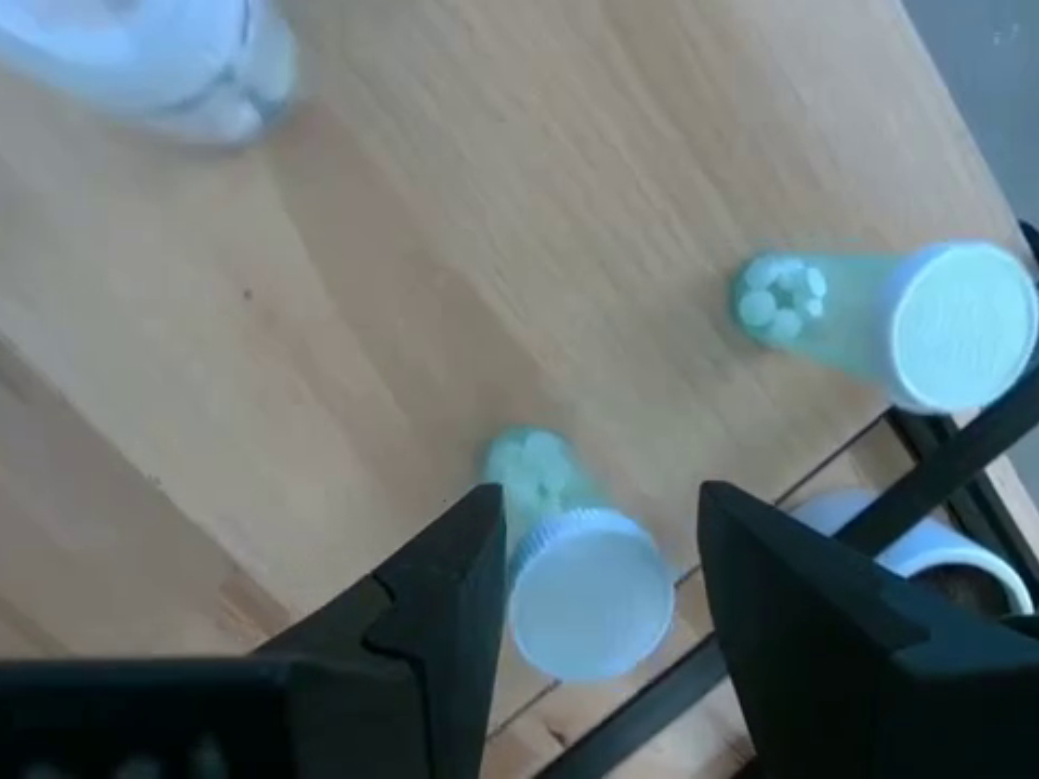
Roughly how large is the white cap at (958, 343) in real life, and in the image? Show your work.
Actual size ≈ 2.6 cm
Opposite edges: (958, 243), (958, 410)
Size in pixels = 410 - 243 = 167 px
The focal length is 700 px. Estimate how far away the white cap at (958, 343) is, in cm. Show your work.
Distance from the camera = focal length × actual size / size in pixels = 700 × 2.6 / 167 = 10.9 cm
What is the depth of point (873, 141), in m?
0.164
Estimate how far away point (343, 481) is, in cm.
15.7
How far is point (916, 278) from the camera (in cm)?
10.5
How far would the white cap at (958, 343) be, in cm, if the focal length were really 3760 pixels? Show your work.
Distance from the camera = focal length × actual size / size in pixels = 3760 × 2.6 / 167 = 58.5 cm
